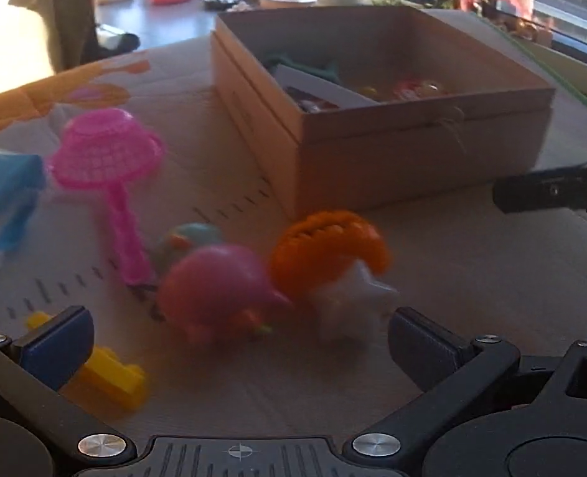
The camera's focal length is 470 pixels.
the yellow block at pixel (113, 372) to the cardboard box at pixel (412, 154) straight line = 191 mm
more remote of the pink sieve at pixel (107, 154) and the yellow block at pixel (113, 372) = the pink sieve
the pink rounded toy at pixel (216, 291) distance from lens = 183 mm
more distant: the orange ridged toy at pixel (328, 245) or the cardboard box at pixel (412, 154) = the cardboard box
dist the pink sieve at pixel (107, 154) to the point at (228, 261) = 142 mm
